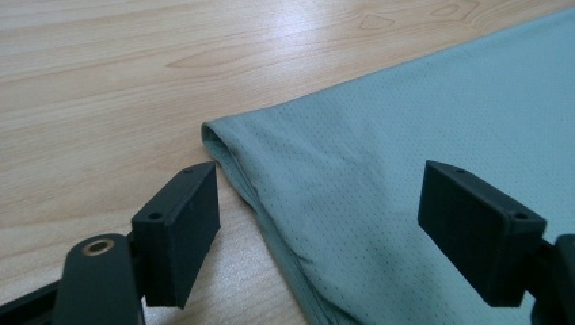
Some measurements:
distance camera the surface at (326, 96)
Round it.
6 inches.
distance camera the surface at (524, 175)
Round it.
6 inches.
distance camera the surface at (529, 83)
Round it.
8 inches.
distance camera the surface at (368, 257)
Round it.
4 inches.
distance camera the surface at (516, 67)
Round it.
8 inches.
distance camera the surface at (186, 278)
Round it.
3 inches.
